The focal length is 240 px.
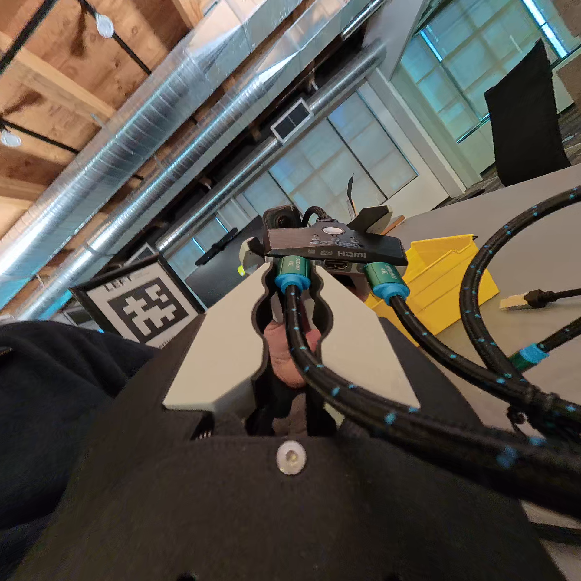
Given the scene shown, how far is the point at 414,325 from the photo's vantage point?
0.346ft

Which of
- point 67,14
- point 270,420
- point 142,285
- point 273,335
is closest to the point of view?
point 273,335

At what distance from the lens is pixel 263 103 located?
3.070 meters

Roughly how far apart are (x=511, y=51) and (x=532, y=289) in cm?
629.9

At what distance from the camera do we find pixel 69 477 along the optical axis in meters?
0.216

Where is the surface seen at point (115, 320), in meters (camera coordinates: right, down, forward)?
(-0.462, 0.078, 0.645)

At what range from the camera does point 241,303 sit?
100 mm

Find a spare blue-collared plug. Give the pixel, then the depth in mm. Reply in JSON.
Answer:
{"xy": [530, 356], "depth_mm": 138}

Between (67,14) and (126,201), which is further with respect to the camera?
(126,201)

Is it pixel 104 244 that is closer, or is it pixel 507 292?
pixel 507 292

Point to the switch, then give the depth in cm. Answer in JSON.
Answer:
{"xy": [335, 248], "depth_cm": 15.5}

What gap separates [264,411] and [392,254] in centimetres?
27.3

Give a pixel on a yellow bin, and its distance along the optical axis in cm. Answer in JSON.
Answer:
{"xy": [440, 283], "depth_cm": 36.6}

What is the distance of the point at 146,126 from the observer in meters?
2.388

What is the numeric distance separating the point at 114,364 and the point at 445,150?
5728 millimetres

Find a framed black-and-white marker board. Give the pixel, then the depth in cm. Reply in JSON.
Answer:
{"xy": [138, 309], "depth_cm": 68.5}

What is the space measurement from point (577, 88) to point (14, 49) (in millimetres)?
5124

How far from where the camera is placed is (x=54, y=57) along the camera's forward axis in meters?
1.995

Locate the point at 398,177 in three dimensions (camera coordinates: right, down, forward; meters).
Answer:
(2.164, -2.261, 4.890)

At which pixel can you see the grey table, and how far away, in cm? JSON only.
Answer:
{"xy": [518, 330], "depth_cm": 29.1}

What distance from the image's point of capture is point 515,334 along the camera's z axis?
0.289 metres

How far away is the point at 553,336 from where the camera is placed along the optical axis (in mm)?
191
